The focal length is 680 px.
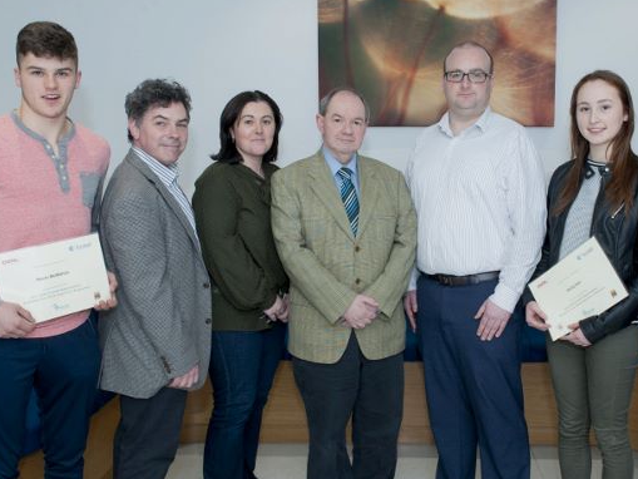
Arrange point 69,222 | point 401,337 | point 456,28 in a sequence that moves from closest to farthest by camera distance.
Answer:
1. point 69,222
2. point 401,337
3. point 456,28

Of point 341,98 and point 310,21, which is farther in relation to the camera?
point 310,21

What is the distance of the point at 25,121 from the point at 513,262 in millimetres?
1547

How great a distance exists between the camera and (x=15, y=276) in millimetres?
1913

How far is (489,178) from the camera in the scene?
224 cm

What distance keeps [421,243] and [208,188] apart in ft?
2.50

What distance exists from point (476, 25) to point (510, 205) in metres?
1.96

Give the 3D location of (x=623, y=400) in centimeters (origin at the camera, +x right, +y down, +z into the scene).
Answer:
(95, 50, 203)

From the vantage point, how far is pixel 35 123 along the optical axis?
201 centimetres

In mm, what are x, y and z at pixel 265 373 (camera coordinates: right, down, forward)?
(-198, 498, 2548)

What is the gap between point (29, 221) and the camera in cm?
195

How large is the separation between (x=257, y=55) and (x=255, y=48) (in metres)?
0.05

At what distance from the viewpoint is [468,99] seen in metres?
2.27

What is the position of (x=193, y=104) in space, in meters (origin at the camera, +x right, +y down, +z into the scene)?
(-0.74, -0.80, 4.13)

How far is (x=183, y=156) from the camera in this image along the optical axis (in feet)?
13.7

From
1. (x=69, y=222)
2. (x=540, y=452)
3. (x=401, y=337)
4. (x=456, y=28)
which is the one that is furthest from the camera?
(x=456, y=28)

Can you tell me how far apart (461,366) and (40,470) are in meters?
1.59

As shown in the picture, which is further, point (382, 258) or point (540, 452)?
point (540, 452)

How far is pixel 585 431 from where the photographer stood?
2164mm

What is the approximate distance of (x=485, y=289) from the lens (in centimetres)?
226

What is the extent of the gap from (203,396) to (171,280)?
158cm

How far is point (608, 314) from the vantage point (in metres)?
2.00

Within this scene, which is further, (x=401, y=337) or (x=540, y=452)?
(x=540, y=452)
